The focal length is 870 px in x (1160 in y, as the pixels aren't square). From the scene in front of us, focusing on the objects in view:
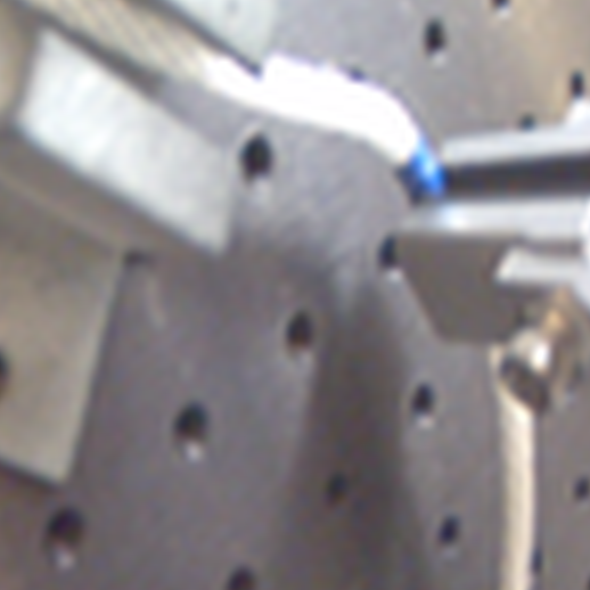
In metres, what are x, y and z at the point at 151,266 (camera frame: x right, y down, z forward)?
(-0.022, -0.003, 0.130)

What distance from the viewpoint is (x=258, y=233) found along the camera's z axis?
143 millimetres

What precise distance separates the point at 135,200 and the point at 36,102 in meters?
0.015

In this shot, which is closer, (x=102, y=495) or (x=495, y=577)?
(x=102, y=495)

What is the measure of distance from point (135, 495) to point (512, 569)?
0.298ft

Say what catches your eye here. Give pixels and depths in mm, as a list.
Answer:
- metal bracket [69, 159]: 91 mm

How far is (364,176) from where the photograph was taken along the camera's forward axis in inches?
6.22

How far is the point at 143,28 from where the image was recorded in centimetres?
11.2

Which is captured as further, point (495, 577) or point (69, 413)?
point (495, 577)

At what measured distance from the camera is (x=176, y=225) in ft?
0.328

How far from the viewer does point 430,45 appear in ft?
0.576

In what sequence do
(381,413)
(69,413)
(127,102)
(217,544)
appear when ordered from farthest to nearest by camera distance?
1. (381,413)
2. (217,544)
3. (69,413)
4. (127,102)

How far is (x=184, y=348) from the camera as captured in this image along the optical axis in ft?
0.441

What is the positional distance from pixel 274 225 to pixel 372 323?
2.8 cm

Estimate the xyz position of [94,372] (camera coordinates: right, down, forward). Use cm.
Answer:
(-2.9, 0.9, 12.5)

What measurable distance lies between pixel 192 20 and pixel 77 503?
0.057m

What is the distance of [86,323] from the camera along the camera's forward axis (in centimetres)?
12.0

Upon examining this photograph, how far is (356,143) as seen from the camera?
0.512 feet
